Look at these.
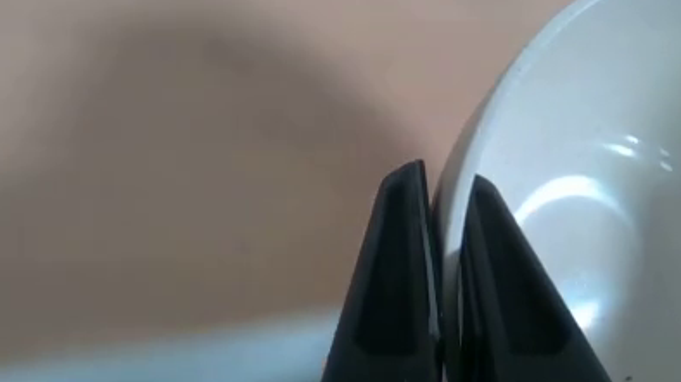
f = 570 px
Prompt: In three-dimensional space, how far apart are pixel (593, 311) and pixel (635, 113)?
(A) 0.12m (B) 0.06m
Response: (B)

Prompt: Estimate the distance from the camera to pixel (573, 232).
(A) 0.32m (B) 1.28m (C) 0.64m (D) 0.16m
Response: (D)

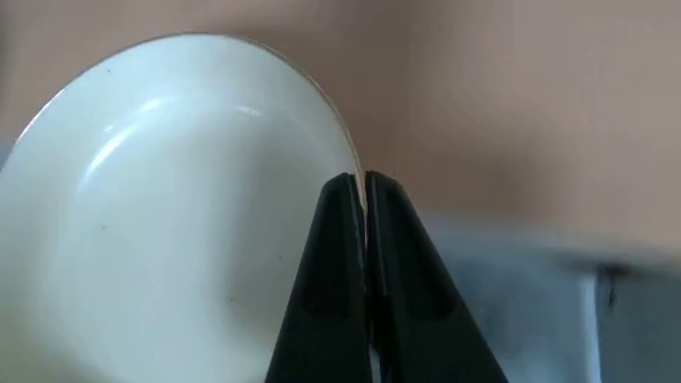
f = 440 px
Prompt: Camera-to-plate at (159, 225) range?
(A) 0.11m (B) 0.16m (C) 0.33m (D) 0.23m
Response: (B)

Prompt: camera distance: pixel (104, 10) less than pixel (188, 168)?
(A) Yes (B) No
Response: (B)

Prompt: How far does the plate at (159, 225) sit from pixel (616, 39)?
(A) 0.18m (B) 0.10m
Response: (A)

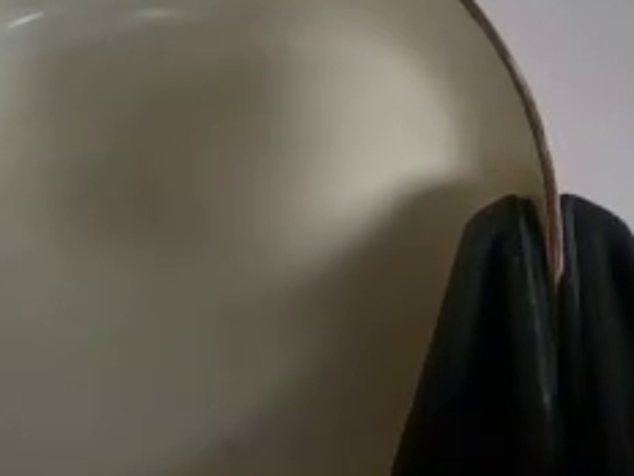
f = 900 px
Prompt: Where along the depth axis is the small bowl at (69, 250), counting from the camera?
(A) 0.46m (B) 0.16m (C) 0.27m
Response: (B)

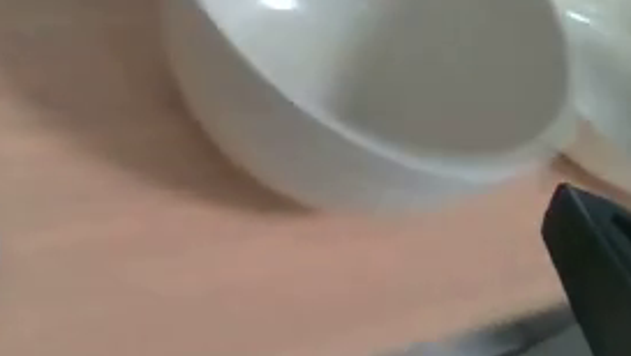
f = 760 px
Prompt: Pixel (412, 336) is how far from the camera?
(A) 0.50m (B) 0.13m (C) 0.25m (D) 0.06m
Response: (C)

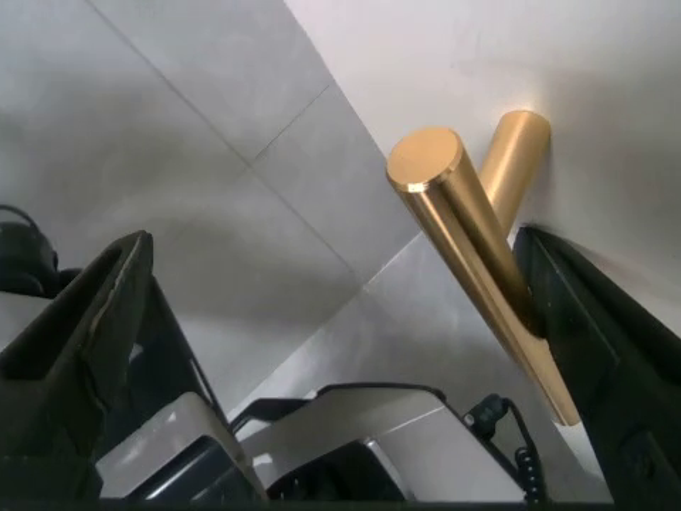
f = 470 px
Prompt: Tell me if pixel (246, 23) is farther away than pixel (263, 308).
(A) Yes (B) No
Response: (B)

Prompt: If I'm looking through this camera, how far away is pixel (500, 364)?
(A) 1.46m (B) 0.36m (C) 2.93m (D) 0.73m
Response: (D)

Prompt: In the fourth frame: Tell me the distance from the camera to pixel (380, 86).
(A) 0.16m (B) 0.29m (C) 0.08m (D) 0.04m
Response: (B)

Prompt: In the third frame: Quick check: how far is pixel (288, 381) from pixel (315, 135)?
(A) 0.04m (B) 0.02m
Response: (A)

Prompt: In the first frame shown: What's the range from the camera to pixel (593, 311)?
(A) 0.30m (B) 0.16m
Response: (B)

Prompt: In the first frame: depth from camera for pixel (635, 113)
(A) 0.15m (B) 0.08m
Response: (A)

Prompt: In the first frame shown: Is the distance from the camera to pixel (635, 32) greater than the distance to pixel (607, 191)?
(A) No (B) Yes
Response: (A)

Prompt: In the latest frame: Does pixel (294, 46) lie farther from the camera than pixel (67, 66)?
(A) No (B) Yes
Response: (B)

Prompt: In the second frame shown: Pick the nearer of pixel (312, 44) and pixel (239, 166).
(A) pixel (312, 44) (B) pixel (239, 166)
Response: (B)

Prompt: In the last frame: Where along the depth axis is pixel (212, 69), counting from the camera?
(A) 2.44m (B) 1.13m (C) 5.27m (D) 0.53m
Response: (D)

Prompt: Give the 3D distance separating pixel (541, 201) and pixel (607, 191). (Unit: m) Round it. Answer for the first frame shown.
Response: 0.02m

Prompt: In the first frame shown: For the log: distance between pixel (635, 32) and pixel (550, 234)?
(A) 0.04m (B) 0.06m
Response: (B)

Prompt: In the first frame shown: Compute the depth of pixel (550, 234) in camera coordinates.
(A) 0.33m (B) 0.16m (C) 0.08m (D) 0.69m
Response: (B)

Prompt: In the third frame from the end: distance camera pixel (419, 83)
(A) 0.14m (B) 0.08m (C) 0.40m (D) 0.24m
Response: (A)

